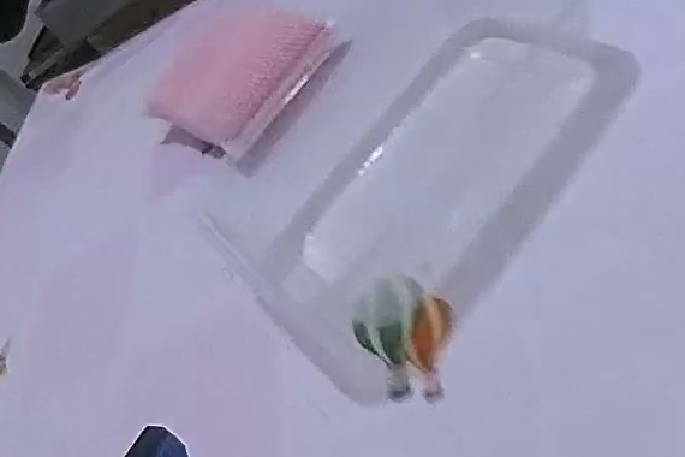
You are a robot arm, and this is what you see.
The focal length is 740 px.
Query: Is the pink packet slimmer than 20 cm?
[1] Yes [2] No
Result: [1]
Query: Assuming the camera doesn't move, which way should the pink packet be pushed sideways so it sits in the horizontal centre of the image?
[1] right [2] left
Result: [1]
